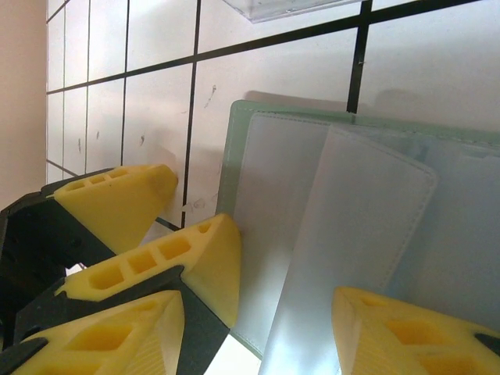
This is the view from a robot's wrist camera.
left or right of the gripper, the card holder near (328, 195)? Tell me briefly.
My answer: right.
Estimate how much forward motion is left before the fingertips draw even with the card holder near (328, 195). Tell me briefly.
Roughly 16 mm ahead of the tips.
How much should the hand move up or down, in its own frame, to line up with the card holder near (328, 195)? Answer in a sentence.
The gripper should go 29 mm up.
